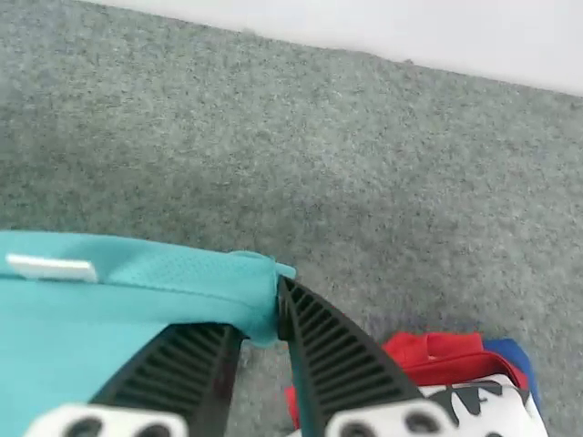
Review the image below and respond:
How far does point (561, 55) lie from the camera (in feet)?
1.16

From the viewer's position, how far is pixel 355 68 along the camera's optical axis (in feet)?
1.20

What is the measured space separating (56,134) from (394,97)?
0.897 ft

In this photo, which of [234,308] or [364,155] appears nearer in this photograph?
[234,308]

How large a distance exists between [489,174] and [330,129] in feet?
0.46

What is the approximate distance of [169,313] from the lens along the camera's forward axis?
0.355 feet

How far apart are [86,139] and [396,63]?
10.58 inches

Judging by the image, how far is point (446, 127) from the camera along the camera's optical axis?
0.36 metres

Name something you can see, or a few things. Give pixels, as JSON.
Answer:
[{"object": "small white label", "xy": [50, 266]}]

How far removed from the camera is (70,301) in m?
0.11

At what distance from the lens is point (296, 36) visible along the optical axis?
0.36 metres

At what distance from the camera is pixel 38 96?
31.3cm

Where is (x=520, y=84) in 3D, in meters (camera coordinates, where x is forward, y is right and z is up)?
(0.388, 0.208, 0.127)

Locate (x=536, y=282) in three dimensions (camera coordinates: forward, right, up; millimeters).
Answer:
(324, 186, -50)

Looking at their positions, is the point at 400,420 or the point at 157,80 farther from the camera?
the point at 157,80

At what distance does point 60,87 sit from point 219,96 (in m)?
0.12

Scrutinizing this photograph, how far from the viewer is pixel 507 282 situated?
321 millimetres

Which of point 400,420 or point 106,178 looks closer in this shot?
point 400,420
